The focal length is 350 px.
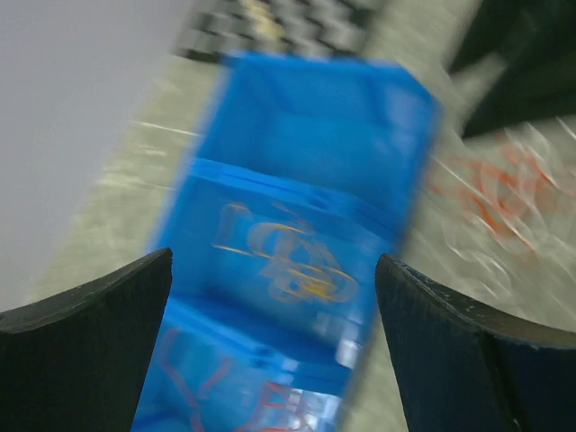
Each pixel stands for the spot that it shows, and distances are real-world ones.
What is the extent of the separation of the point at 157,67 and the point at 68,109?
0.541 feet

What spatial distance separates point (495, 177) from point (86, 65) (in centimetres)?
58.2

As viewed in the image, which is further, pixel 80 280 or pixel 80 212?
pixel 80 212

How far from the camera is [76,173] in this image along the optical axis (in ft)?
1.91

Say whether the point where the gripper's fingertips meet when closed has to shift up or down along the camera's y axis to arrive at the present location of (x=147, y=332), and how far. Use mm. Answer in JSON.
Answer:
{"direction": "down", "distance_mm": 23}

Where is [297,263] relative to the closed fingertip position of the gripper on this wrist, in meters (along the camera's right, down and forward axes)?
(0.019, 0.038, 0.288)

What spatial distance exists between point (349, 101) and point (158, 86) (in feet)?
1.27

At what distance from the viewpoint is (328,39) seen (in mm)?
501

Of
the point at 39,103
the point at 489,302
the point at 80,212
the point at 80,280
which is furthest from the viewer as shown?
the point at 80,212

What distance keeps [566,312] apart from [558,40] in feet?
0.95

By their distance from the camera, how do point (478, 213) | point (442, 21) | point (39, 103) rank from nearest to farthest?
point (478, 213)
point (442, 21)
point (39, 103)

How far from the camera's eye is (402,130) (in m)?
0.43

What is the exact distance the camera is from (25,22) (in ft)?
1.48

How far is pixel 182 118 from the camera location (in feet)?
1.94

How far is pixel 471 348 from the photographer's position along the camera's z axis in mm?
72

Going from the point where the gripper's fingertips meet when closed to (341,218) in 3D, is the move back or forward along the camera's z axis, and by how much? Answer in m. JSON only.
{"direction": "forward", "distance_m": 0.178}

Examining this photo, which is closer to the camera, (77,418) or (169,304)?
(77,418)

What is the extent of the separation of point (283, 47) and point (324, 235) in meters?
0.30

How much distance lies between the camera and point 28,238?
0.56m

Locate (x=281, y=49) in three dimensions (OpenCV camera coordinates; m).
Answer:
(-0.008, -0.255, 0.528)

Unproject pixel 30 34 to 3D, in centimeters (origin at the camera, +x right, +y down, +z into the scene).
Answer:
(-33.8, -24.2, 45.9)

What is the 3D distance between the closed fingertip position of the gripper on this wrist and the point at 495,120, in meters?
0.14

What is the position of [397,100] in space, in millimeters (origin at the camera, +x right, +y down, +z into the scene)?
(119, -127, 378)

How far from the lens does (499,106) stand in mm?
173

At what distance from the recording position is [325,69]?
37.7 centimetres

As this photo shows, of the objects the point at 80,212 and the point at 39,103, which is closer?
the point at 39,103
